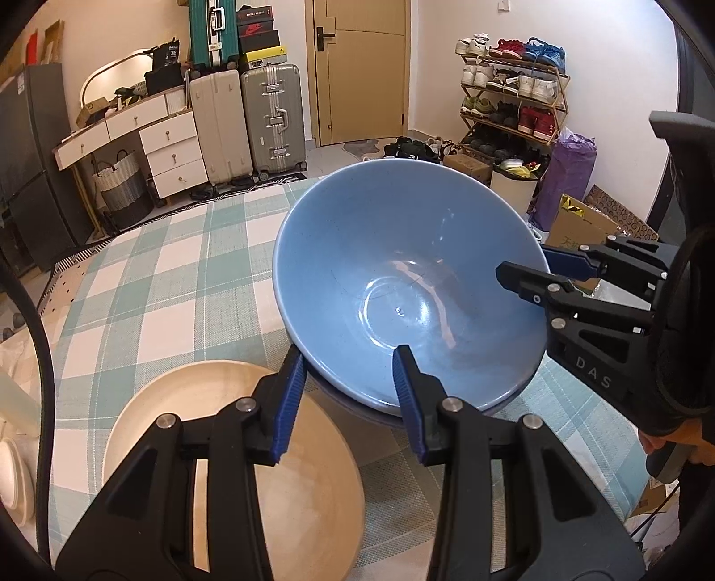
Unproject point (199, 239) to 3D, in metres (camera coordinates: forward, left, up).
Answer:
(0.449, 0.280, 0.078)

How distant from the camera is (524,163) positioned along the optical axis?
150.3 centimetres

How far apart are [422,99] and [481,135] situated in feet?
3.877

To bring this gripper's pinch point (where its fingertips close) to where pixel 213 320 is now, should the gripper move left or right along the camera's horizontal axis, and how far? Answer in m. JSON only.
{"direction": "left", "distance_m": 0.174}

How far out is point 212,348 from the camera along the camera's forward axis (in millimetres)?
285

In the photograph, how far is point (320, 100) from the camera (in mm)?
2365

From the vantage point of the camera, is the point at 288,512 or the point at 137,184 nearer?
the point at 288,512

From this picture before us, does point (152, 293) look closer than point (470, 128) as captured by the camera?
Yes

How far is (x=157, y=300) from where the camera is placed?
336 mm

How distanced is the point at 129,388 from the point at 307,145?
291.9 centimetres

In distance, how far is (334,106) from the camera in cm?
247.5

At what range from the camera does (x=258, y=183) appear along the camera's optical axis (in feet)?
6.637

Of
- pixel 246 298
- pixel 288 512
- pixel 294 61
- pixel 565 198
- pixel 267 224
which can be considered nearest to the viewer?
pixel 288 512

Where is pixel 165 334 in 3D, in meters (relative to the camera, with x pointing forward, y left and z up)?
(0.293, 0.242, -0.070)

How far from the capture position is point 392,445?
21.4 cm

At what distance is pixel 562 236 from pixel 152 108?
273.4 centimetres

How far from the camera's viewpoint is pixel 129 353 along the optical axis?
0.868 feet

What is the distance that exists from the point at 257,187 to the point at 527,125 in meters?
2.087

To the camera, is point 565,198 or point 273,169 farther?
point 273,169

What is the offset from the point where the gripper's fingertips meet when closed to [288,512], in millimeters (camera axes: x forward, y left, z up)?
(22, 49, -146)

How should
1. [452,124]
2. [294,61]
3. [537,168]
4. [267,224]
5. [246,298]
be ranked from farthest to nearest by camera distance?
[452,124]
[294,61]
[537,168]
[267,224]
[246,298]

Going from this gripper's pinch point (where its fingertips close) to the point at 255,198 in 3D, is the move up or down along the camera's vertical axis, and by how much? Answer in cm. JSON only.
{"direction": "up", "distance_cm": 21.8}

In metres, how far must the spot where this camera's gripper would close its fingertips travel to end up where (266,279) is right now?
0.267

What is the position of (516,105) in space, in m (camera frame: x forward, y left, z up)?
(1.479, -1.261, 1.338)

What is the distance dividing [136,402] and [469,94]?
106.25 inches

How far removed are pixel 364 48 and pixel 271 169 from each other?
5.805ft

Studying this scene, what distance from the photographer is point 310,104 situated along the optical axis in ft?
7.700
